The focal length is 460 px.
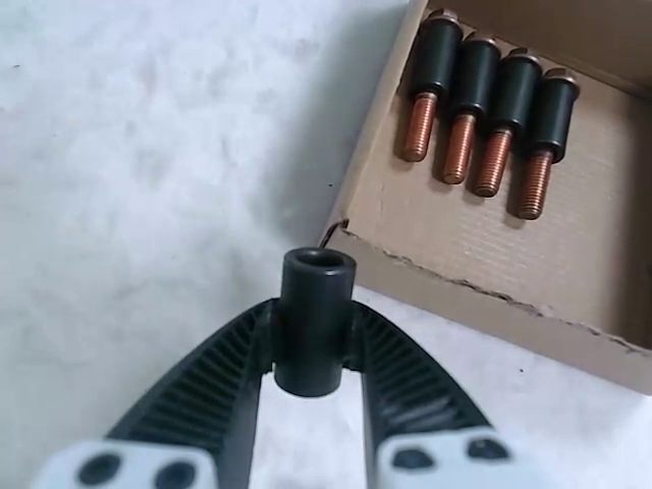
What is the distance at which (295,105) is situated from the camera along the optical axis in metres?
0.20

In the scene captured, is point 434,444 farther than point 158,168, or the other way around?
point 158,168

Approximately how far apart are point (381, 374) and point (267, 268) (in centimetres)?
8.8

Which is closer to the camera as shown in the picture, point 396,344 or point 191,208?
point 396,344

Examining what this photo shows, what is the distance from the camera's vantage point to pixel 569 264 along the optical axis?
198 mm

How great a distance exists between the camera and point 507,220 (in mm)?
200

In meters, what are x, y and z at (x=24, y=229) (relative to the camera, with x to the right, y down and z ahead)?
(-0.113, -0.005, 0.167)

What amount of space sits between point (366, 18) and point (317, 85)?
1.87 inches

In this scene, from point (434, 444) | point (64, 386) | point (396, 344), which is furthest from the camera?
point (64, 386)

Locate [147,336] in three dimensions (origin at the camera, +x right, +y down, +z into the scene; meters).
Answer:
(-0.066, 0.032, 0.162)

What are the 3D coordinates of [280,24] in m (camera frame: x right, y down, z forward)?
(-0.026, -0.102, 0.214)

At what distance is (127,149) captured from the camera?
0.599ft

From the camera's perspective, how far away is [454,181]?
0.20 meters

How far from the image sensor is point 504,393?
0.18 m

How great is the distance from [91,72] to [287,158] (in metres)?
0.09

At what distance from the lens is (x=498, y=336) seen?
18.0 cm

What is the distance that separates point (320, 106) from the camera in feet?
0.67

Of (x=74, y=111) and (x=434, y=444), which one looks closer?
(x=434, y=444)

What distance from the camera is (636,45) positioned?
0.21 metres

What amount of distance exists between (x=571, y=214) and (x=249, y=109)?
0.490ft

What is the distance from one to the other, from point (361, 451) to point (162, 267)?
3.83 inches

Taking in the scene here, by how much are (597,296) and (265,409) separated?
0.14 metres

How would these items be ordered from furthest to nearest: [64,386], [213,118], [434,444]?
1. [213,118]
2. [64,386]
3. [434,444]
